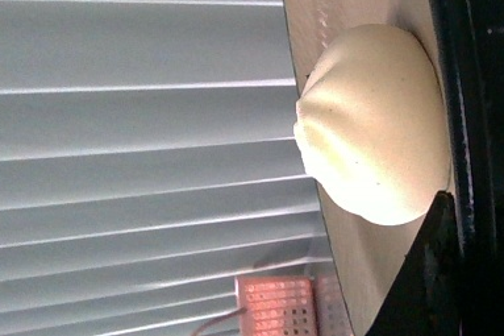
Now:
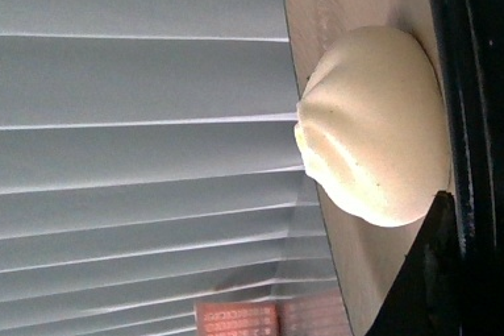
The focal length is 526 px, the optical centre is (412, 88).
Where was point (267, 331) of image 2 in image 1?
[303, 301]
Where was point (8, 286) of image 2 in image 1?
[73, 255]
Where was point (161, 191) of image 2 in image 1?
[207, 159]
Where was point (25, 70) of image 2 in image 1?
[101, 38]
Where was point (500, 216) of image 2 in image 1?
on the gripper
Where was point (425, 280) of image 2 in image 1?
on the gripper
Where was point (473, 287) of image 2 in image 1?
on the gripper
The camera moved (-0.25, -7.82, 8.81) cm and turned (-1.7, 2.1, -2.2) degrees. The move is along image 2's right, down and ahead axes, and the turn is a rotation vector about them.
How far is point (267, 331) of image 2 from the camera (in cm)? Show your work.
In image 1: (303, 301)
Lens distortion: small
Corrected for the turn = (303, 301) rotated by (1.7, -2.1, 2.2) degrees = (276, 280)
Shift in y = 280 − 331 = -51 px
Pixels from centre = 280 − 88 = 192 px
Depth = (focal length × move down − pixels from centre × move ahead) ÷ shift = (526 × (-7.82) − 192 × 8.81) ÷ (-51) = (-4113.32 − 1691.52) ÷ (-51) = -5804.84 ÷ (-51) = 113.8 cm
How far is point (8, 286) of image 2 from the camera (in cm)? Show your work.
In image 1: (73, 255)
Lens distortion: too large to triangulate
Estimated depth ≈ 91.3 cm
